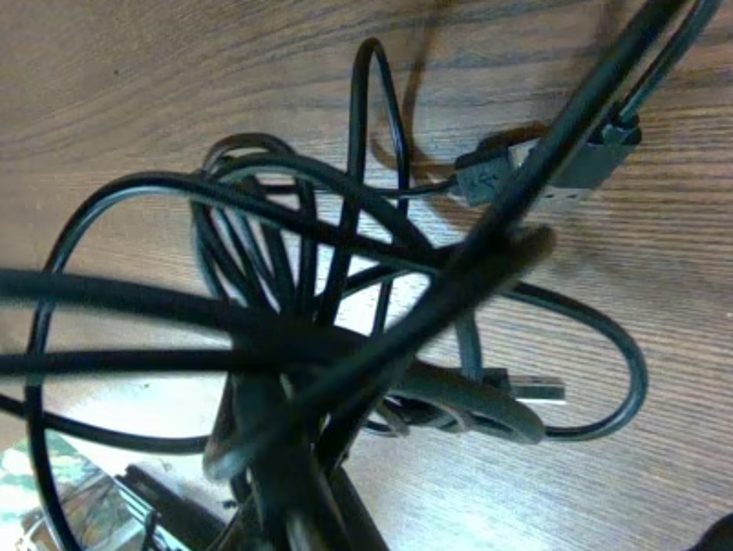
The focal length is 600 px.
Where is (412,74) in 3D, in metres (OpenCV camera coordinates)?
(0.013, -0.058, 0.173)

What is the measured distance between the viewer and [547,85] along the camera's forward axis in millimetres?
149

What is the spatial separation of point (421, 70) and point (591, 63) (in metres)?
0.05

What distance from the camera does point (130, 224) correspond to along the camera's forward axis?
343mm

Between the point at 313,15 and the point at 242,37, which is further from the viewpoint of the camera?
the point at 242,37

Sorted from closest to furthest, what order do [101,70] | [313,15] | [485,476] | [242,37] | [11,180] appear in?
[313,15] → [242,37] → [485,476] → [101,70] → [11,180]

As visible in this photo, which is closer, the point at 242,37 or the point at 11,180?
the point at 242,37

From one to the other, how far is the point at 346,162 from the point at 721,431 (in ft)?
0.44

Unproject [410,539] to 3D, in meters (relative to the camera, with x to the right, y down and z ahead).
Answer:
(0.020, 0.127, 0.289)

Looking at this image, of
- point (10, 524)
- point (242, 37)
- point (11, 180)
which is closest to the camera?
point (242, 37)

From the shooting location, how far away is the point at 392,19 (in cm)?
16.9

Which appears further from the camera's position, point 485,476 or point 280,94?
point 485,476

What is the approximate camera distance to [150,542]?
0.51m

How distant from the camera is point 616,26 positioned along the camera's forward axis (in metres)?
0.13

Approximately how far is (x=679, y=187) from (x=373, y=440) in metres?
0.17

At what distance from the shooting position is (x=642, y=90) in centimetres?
13.1

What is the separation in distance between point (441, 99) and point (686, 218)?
0.228 feet

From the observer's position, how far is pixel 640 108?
0.455ft

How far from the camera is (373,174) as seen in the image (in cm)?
20.0

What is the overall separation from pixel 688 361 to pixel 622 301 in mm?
21

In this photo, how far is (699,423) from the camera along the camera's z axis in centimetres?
16.5

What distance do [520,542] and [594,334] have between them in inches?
4.23

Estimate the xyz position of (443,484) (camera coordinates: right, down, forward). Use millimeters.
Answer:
(31, 87, 252)
